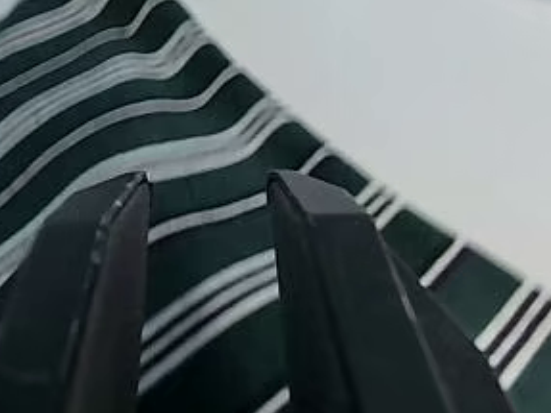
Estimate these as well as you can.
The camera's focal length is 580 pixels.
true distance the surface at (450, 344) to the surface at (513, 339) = 3.5 inches
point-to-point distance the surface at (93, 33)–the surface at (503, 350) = 6.6 inches
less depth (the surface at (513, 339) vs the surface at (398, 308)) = the surface at (398, 308)
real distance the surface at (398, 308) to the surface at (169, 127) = 5.0 inches
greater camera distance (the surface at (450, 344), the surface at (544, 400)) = the surface at (544, 400)
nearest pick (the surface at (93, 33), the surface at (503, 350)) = the surface at (503, 350)
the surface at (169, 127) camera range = 7.0 inches
